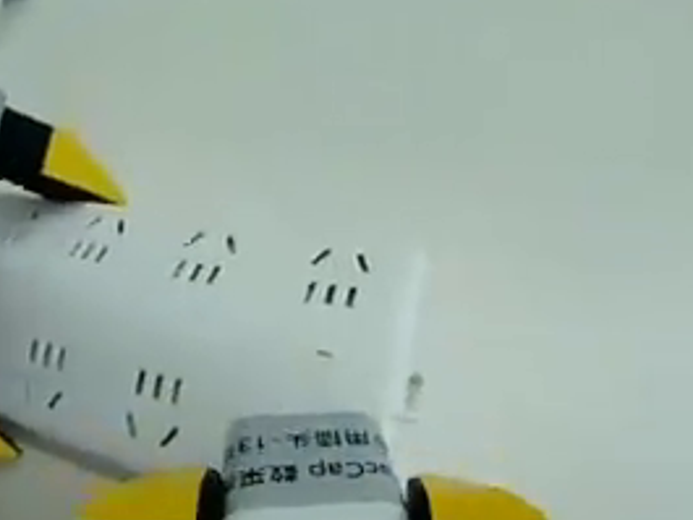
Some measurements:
From the camera, how far is the spot at pixel (333, 338)? Use a full sentence.
Answer:
The distance between the lens and the spot at pixel (333, 338) is 6.2in.
Estimate how far the spot at pixel (210, 442) lies from the spot at pixel (333, 338) in the physical scene. Use a full sentence.
Answer:
The 3D distance between the spot at pixel (333, 338) and the spot at pixel (210, 442) comes to 1.9in.
hey which is further back, the spot at pixel (644, 48) or the spot at pixel (210, 442)
Use a full sentence.
Answer:
Of the spot at pixel (644, 48) and the spot at pixel (210, 442), the more remote from the camera is the spot at pixel (644, 48).
Who is nearer to the camera, the spot at pixel (445, 145) or the spot at pixel (521, 487)? Use a full sentence.
Answer:
Comparing the spot at pixel (445, 145) and the spot at pixel (521, 487), the smaller distance from the camera belongs to the spot at pixel (521, 487).
Say which is more distant from the camera: the spot at pixel (401, 103) or the spot at pixel (409, 325). Use a full sentence.
Answer:
When the spot at pixel (401, 103) and the spot at pixel (409, 325) are compared by camera distance, the farther is the spot at pixel (401, 103).
Based on this photo, what's the distance between the spot at pixel (445, 145) and the spot at pixel (521, 487)? Use a full sentence.
Answer:
From the spot at pixel (445, 145) to the spot at pixel (521, 487) it is 5.3in.
